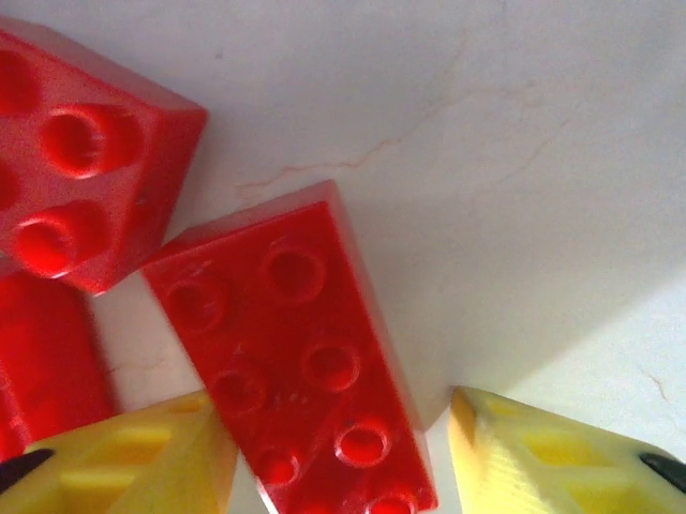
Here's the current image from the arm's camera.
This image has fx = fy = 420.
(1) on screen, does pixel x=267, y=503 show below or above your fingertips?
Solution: Below.
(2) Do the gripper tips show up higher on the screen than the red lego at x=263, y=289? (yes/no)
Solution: No.
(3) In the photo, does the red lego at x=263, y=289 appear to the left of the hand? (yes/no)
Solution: Yes.
